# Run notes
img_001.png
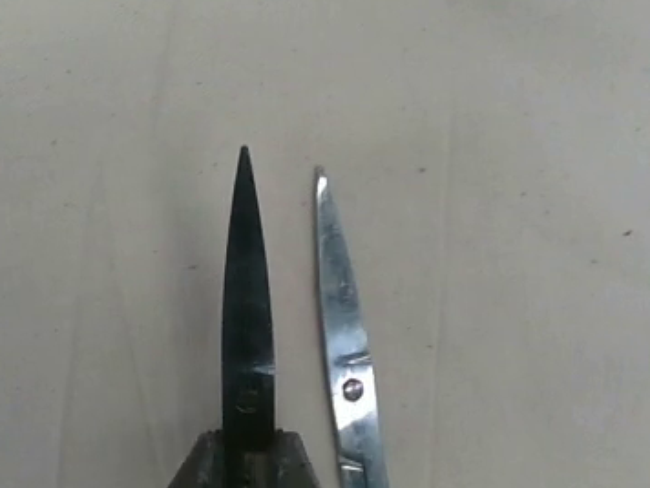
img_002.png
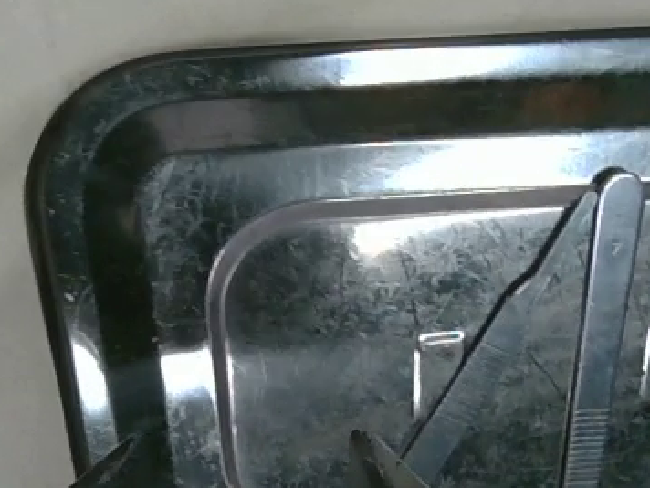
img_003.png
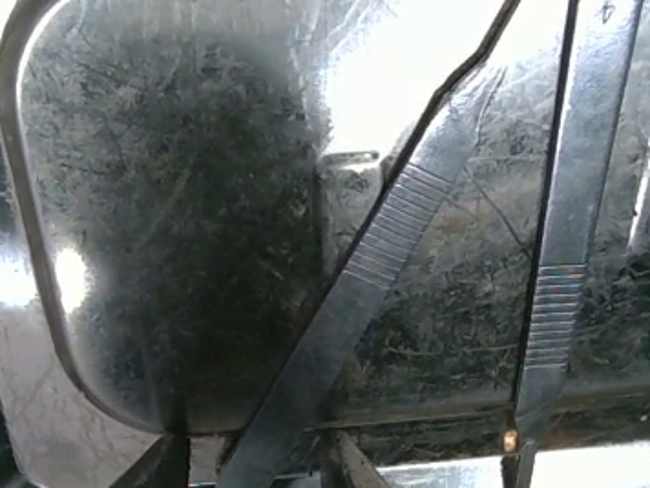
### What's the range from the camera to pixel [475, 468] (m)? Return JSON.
{"answer_m": 0.154}

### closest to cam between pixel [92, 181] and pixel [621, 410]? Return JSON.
{"answer": "pixel [92, 181]"}

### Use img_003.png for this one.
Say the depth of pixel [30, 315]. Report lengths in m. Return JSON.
{"answer_m": 0.127}

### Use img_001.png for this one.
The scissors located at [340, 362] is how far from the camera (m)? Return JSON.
{"answer_m": 0.151}

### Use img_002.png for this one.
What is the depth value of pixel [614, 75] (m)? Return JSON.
{"answer_m": 0.162}

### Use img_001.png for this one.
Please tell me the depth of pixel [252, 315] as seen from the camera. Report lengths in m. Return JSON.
{"answer_m": 0.139}

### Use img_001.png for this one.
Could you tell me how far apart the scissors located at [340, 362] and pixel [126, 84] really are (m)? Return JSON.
{"answer_m": 0.070}

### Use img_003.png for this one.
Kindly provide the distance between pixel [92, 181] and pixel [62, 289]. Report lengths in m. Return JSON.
{"answer_m": 0.021}

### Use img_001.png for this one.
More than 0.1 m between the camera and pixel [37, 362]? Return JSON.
{"answer": true}

